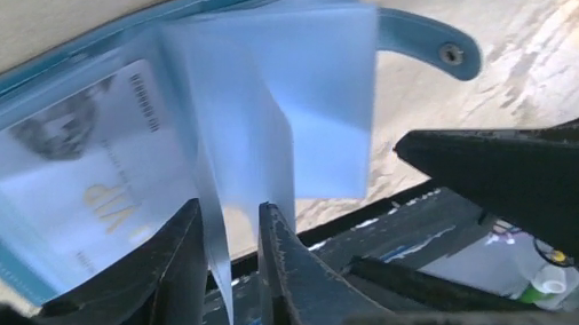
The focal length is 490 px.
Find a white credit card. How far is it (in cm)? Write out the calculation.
Pixel: (85, 165)
Endpoints: (16, 218), (177, 136)
Apparent size = √((177 − 16)² + (218 − 136)²) = 181 px
True size ≈ 5.7 cm
Distance = focal length × true size / apparent size = 490 × 5.7 / 181 = 15.4 cm
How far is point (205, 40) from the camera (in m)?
0.15
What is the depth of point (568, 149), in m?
0.13
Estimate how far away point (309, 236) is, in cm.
30.2
